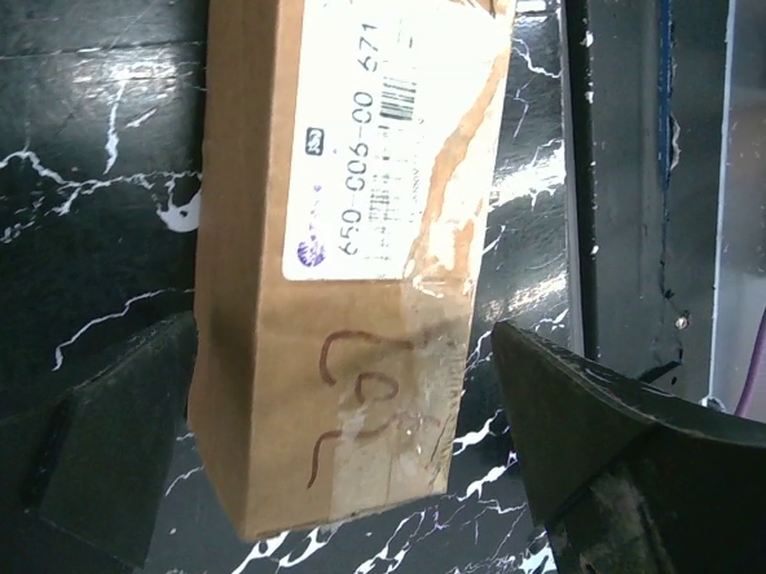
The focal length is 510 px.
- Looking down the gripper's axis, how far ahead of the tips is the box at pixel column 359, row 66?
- About 35 mm
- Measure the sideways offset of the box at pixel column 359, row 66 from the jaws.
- 3 mm right
